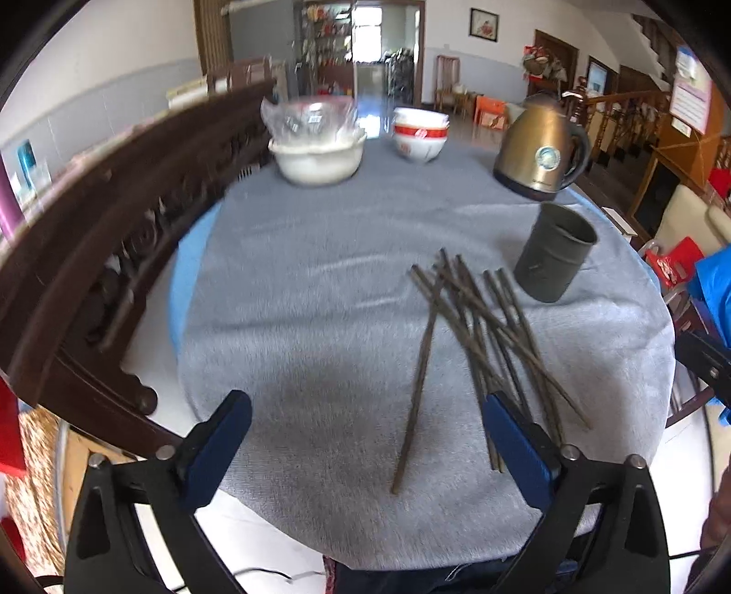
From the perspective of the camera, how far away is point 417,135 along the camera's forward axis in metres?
0.454

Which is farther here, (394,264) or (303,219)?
(303,219)

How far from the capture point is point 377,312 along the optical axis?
0.275 metres

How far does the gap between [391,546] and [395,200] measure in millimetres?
434

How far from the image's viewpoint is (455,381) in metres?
0.229

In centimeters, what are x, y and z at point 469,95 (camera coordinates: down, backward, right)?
(-306.8, -284.3, 147.6)

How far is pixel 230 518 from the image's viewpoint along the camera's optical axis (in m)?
0.158

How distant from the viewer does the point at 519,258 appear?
30.5cm

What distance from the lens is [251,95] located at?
513mm

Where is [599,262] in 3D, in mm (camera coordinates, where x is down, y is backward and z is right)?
(-86, -337, 389)

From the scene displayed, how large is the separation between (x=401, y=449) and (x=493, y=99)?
167.11 inches

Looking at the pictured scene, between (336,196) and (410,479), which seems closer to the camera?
(410,479)

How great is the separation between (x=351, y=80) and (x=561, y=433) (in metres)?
4.471

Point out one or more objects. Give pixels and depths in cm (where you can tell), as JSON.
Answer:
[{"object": "round table", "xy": [283, 255], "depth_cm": 33.1}, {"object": "golden kettle", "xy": [539, 145], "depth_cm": 36.8}, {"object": "chopsticks", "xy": [475, 329], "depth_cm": 26.2}, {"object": "red band", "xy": [421, 135]}, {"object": "covered white bowl", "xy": [317, 151], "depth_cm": 37.3}]

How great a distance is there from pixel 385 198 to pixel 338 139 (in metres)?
0.123

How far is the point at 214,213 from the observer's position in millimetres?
404

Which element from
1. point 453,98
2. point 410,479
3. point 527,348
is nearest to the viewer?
point 410,479

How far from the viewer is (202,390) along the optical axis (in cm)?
21.8
